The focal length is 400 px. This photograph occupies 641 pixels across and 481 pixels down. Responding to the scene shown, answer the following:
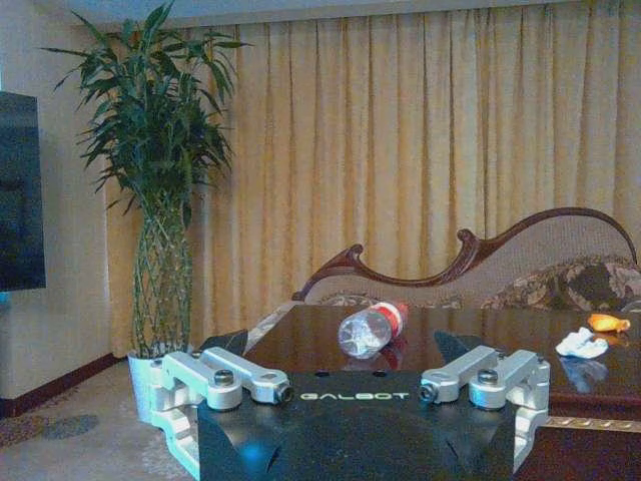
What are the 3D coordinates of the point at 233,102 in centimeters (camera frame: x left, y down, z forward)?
(60.4, -97.1, 268.2)

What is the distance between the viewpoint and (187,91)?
2.09 meters

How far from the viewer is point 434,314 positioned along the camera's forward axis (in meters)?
0.83

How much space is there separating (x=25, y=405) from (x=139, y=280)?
1010mm

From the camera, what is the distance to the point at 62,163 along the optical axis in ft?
7.97

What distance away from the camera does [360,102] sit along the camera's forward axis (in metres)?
2.58

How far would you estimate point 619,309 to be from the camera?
5.333ft

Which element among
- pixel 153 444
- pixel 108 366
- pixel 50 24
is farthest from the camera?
pixel 108 366

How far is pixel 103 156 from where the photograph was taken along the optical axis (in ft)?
8.97

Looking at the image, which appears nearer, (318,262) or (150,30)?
(150,30)

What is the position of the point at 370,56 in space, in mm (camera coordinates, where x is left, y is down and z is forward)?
(-310, -1228, 2558)

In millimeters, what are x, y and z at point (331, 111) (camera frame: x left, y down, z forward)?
(-57, -882, 2605)

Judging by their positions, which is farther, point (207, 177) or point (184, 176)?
point (207, 177)

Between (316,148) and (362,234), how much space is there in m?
0.65

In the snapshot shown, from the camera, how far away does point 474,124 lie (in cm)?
245.1

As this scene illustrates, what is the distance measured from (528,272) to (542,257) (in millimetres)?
108

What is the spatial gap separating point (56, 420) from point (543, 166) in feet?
10.38

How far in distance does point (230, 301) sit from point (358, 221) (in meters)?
1.03

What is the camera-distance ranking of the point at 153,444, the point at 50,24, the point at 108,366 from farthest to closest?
the point at 108,366, the point at 50,24, the point at 153,444

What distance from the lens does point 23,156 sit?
190.3cm

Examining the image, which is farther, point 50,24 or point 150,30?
point 50,24

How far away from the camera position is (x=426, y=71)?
2.51m

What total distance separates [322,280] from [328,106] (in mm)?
1215
